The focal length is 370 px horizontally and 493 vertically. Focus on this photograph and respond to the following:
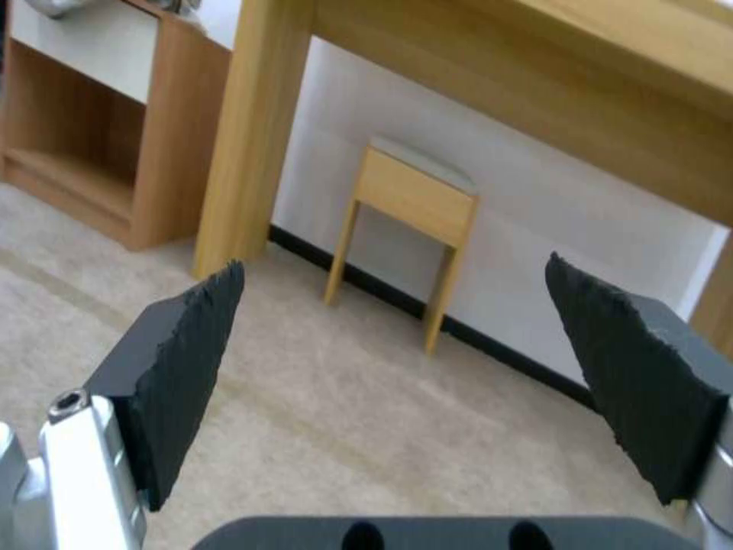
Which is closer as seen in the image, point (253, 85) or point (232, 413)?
point (232, 413)

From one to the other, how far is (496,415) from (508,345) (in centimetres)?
39.1

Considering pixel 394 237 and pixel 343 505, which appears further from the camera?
pixel 394 237

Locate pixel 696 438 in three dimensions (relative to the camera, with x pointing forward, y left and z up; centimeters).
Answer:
(7.3, -6.6, -2.4)

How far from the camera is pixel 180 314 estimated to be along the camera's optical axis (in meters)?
0.085

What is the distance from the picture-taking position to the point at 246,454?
1.907 ft

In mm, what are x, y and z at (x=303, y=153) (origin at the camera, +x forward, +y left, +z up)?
(1382, 231, 343)

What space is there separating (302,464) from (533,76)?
105.9cm

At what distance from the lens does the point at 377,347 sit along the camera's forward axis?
1053 millimetres

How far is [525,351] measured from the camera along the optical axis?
133.7 centimetres

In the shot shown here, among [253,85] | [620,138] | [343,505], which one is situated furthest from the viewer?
[620,138]

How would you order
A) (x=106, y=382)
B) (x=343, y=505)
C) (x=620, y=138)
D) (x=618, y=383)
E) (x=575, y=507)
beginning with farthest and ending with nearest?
(x=620, y=138)
(x=575, y=507)
(x=343, y=505)
(x=618, y=383)
(x=106, y=382)

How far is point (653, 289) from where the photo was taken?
125.1 cm

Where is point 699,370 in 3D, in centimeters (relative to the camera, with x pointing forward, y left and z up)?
(7.4, -6.7, -1.4)

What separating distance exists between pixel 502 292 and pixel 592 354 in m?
1.300

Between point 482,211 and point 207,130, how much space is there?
92.7 centimetres

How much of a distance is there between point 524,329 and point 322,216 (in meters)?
0.797

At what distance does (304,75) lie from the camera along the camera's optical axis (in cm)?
135.2

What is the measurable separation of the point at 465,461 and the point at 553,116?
0.840 m

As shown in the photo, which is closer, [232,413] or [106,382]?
[106,382]

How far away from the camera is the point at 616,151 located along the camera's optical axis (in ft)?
3.713

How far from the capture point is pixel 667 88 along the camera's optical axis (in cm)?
91.7

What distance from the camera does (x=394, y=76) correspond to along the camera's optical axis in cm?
130.0
